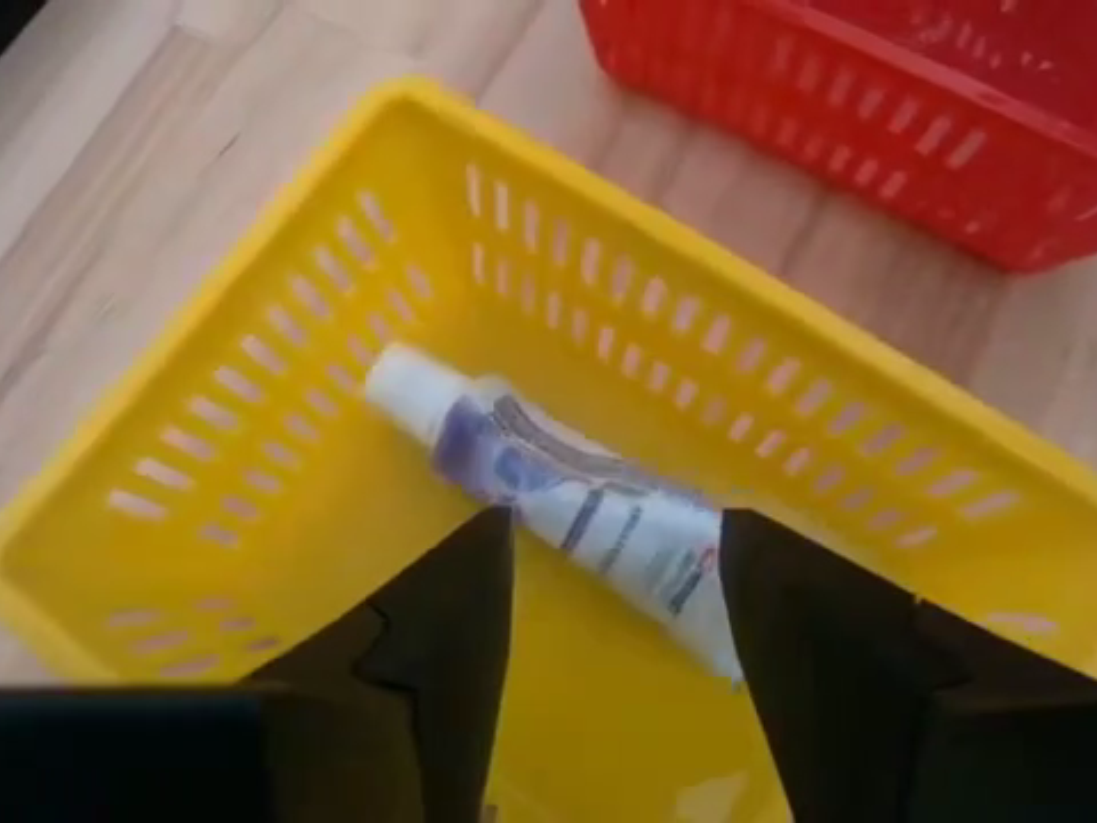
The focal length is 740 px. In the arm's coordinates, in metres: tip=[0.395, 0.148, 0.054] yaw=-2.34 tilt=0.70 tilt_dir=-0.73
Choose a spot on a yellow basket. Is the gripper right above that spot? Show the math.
Yellow basket: at (229, 435)
Where the gripper would land: (613, 581)
Gap right in the image: about -0.072 m
Gap up in the image: about 0.025 m
Image right, in the arm's axes = (cos(yaw), sin(yaw)) = (cos(-2.34), sin(-2.34)) = (-0.696, -0.718)
Image up, in the arm's axes = (-sin(yaw), cos(yaw)) = (0.718, -0.696)
Move = gap right * image right + gap up * image up = -0.072 * (-0.696, -0.718) + 0.025 * (0.718, -0.696) = (0.068, 0.034) m
Target = tip + move = (0.395, 0.148) + (0.068, 0.034) = (0.463, 0.182) m
Distance to move = sqrt(0.068^2 + 0.034^2) = 0.076 m
Lined up (within 0.02 m)? 0.076 >= 0.02, so no
